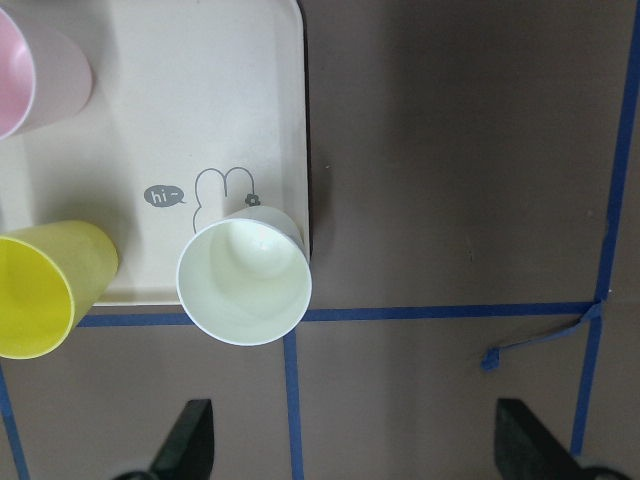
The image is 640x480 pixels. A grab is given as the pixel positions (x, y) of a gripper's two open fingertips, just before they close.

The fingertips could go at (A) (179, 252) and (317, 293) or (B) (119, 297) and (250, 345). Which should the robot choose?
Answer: A

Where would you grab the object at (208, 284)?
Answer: [[182, 237], [317, 294]]

